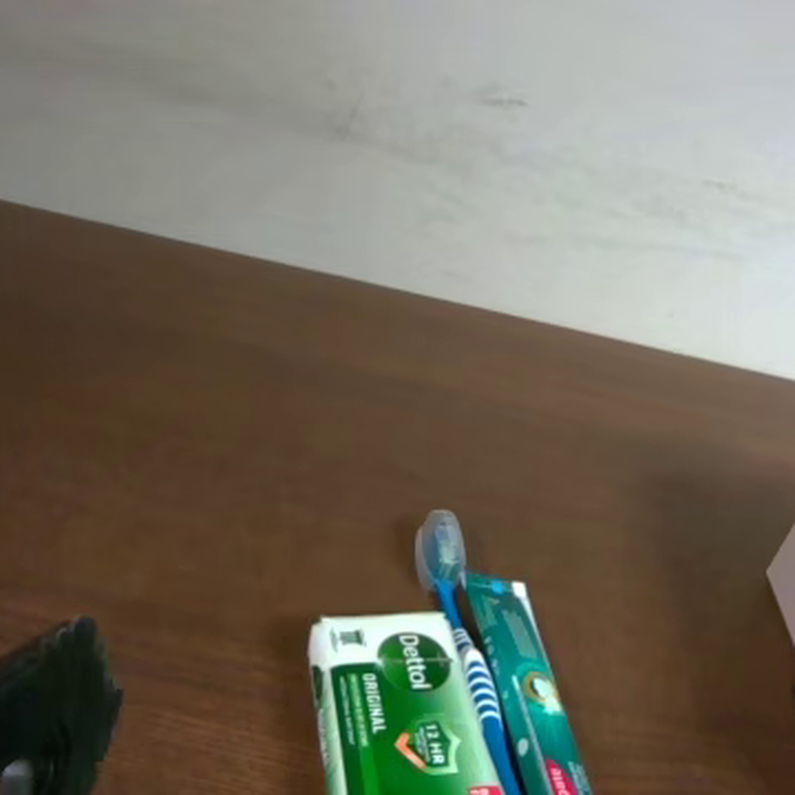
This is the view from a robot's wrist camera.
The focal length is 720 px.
[INFO] the teal toothpaste tube @ column 537, row 725 vert. offset from the gripper's centerline, wrist cam (millimeters): down 151
[INFO] the blue toothbrush @ column 440, row 553 sideways correction (millimeters): left 10
[INFO] axial distance tip to the blue toothbrush @ column 440, row 553 (millimeters): 194
